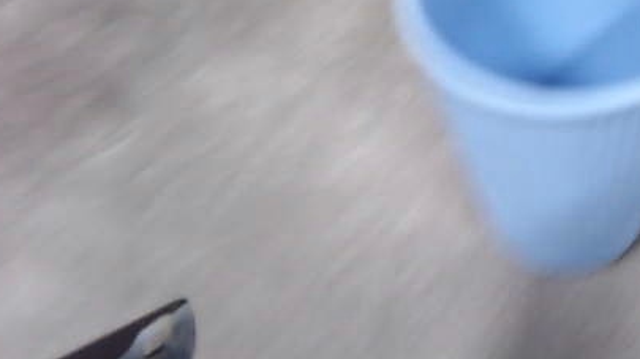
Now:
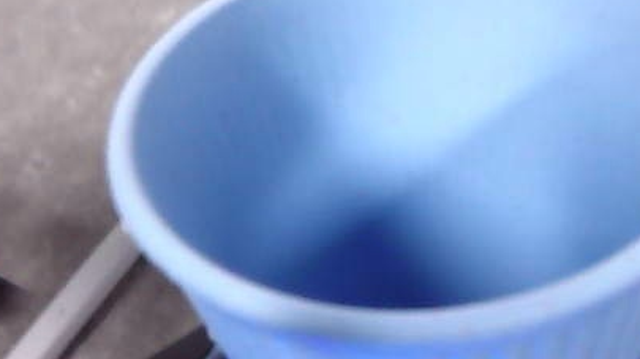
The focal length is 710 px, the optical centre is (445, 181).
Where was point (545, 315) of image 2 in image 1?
moved
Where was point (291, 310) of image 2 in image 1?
moved
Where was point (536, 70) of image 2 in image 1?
out of view
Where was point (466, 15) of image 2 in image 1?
out of view
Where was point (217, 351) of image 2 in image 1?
on the gripper
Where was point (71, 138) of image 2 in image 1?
out of view
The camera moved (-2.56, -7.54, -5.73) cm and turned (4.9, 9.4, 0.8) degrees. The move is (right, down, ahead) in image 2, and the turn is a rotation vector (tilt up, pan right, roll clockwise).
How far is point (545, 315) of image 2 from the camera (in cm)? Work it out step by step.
In image 1: it moved, so can't triangulate
Estimated depth ≈ 6.1 cm
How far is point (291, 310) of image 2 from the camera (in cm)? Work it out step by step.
In image 1: it moved, so can't triangulate
Estimated depth ≈ 6.3 cm
